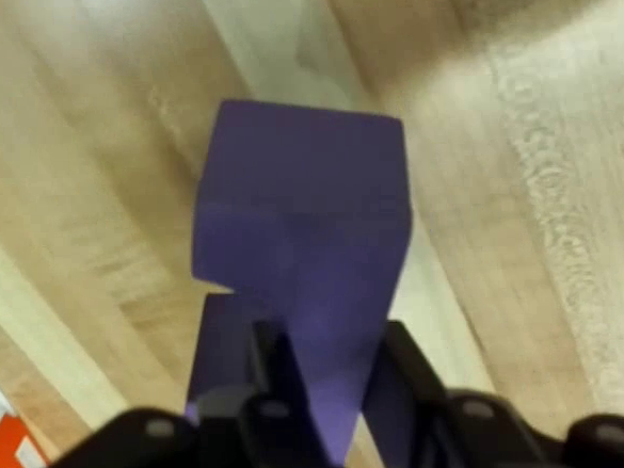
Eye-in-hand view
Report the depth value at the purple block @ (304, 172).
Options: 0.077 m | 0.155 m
0.155 m
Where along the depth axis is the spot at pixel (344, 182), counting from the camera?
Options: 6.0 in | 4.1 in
6.0 in
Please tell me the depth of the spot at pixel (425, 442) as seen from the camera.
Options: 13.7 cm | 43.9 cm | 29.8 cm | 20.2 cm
13.7 cm
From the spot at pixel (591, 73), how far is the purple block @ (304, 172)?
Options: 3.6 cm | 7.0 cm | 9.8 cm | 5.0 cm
7.0 cm
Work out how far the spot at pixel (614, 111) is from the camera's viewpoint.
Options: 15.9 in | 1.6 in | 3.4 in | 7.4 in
7.4 in
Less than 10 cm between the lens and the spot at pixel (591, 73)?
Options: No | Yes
No
